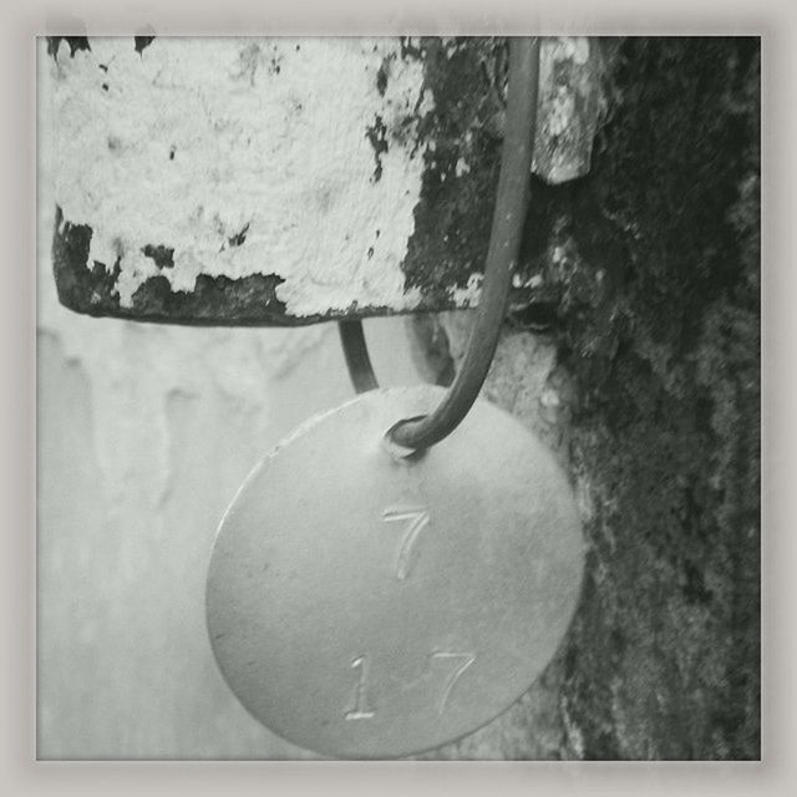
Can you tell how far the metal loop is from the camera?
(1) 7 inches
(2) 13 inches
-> (1) 7 inches
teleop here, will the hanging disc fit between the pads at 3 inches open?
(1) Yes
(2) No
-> (1) Yes
